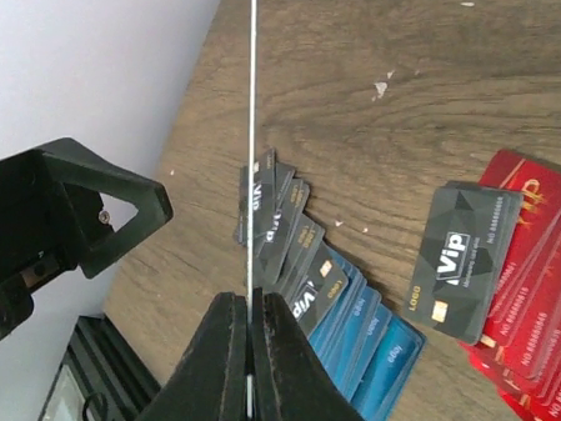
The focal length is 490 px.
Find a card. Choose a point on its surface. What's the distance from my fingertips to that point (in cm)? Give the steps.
Where the fingertips would meet: at (248, 322), depth ≈ 9.5 cm
Card: at (471, 220), depth ≈ 28.7 cm
Ahead = object depth − fingertip depth = 28.7 − 9.5 = 19.2 cm
Right of the fingertips ≈ 13.6 cm
Down from the fingertips ≈ 1.0 cm
Straight-line distance = √(ahead² + right² + down²) = √(19.2² + 13.6² + 1.0²) = 23.5 cm
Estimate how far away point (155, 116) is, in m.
0.735
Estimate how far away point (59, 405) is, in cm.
65.8
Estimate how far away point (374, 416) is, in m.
0.298
